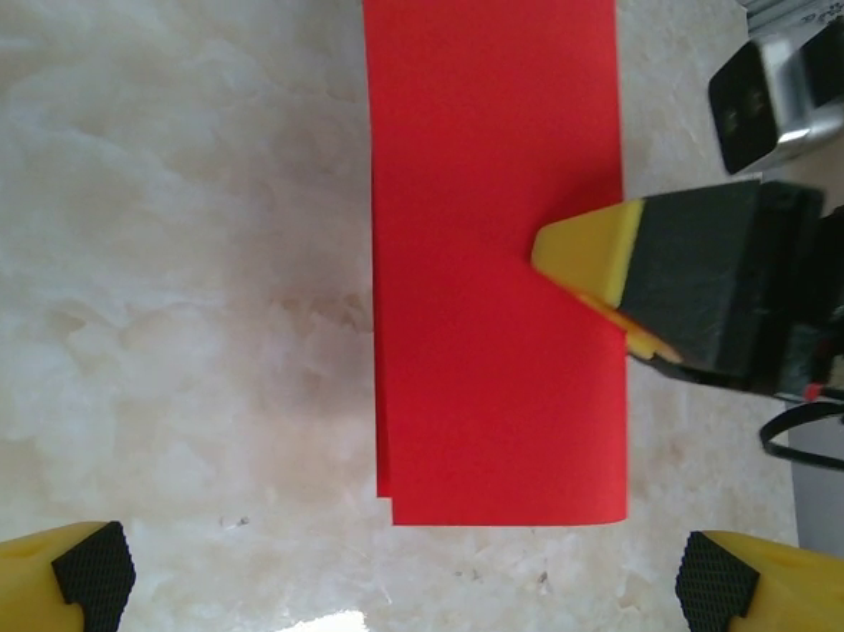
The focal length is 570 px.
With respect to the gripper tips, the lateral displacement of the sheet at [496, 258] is 3.2 cm to the right.
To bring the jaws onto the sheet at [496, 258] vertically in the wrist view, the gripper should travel 1.3 cm up.
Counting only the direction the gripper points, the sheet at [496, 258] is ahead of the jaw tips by 12.5 cm.
